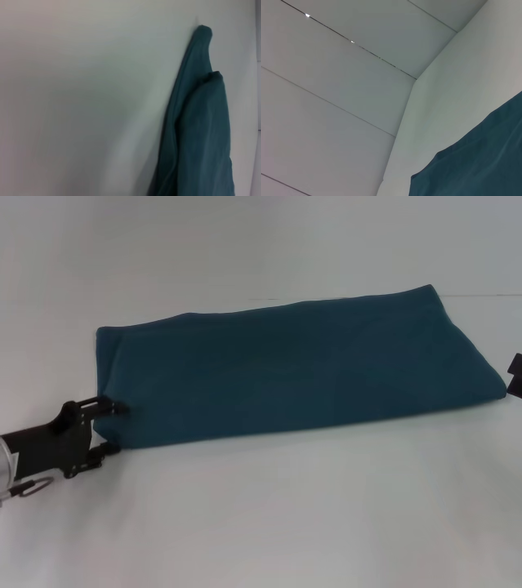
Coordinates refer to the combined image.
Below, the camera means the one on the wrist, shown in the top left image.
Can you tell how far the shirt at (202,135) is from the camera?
Its depth is about 21.9 centimetres.
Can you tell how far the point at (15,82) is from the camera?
Its depth is about 9.4 centimetres.
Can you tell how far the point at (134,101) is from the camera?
Its depth is about 17.0 centimetres.
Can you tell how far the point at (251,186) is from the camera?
Its depth is about 96.1 centimetres.
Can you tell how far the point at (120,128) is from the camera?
Its depth is about 15.7 centimetres.
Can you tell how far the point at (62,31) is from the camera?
Its depth is about 11.2 centimetres.
